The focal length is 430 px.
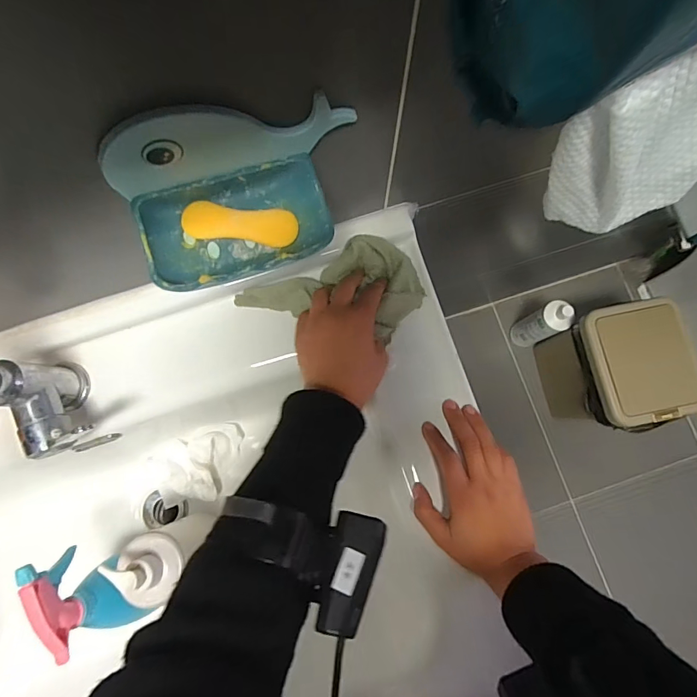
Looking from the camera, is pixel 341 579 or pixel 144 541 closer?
pixel 341 579

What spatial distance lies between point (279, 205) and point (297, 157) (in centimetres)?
3.6

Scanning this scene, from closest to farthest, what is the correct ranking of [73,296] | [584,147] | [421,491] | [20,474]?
[584,147] → [421,491] → [73,296] → [20,474]

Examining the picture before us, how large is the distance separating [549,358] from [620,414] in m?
0.319

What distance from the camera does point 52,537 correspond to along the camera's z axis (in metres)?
0.562

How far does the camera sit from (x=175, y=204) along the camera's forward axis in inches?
12.01

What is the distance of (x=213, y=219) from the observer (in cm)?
30.9

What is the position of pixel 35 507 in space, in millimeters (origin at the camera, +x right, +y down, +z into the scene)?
(-405, 206, 553)

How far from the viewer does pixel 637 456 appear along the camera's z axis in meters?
1.318

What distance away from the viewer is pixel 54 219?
1.507 feet

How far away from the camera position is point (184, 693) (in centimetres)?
22.8

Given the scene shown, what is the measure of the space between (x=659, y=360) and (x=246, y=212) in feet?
3.070

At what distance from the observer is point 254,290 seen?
0.458 m

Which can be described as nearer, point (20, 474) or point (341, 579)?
point (341, 579)

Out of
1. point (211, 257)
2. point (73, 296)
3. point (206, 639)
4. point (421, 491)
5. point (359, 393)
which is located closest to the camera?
point (206, 639)

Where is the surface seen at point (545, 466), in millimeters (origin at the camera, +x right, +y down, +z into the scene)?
(571, 340, 1233)

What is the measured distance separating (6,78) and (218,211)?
1.569 feet

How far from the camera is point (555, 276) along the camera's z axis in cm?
124.7

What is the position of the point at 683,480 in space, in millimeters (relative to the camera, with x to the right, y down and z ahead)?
(988, 389, 1257)

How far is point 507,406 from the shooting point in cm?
132.7

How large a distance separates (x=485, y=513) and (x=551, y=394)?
3.141ft

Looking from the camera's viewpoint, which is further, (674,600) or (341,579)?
(674,600)

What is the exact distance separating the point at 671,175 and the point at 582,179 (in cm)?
6.1
